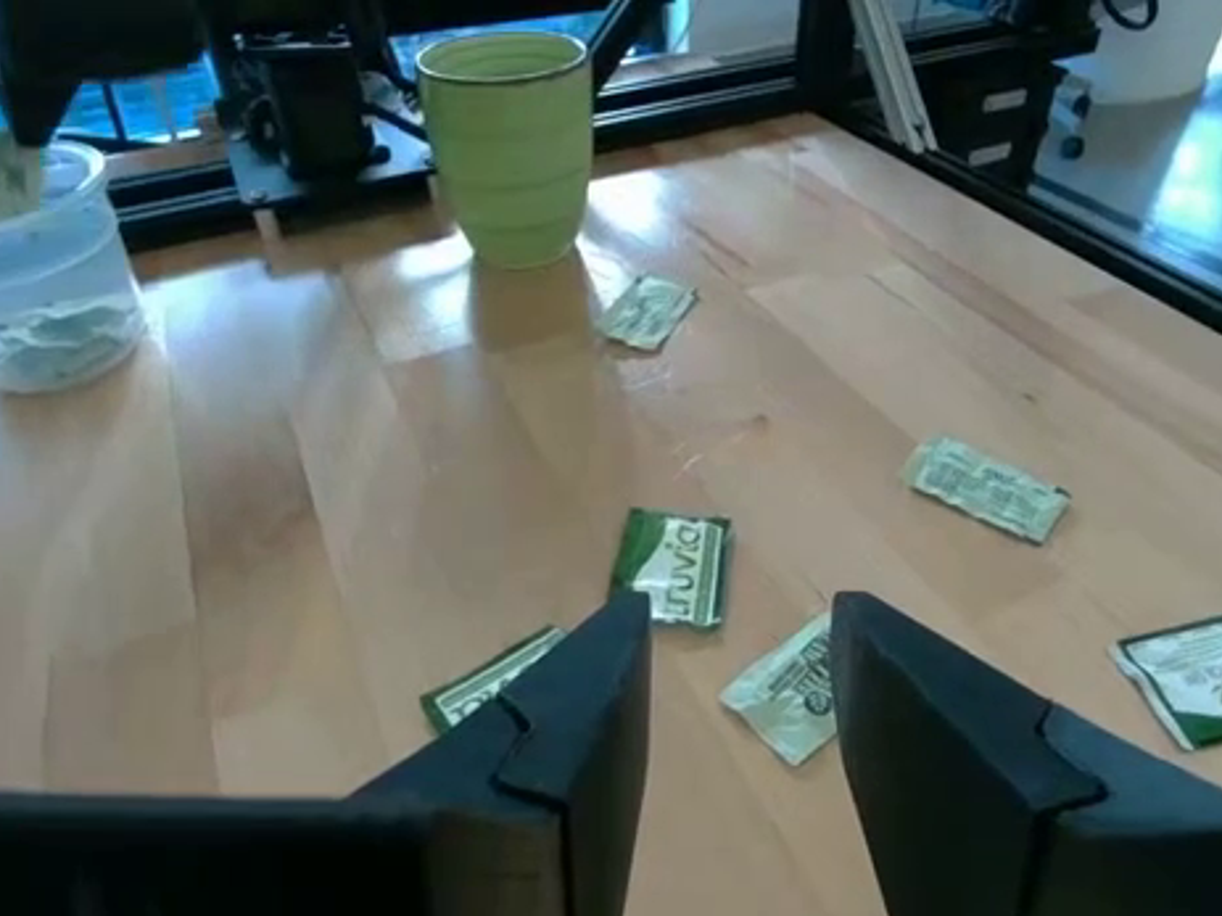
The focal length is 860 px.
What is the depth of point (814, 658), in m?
0.279
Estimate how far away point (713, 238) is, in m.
0.506
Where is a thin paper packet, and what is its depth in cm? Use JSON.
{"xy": [951, 473], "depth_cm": 34.4}
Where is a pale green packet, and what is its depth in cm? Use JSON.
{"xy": [640, 320], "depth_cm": 43.7}
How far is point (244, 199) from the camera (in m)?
0.506
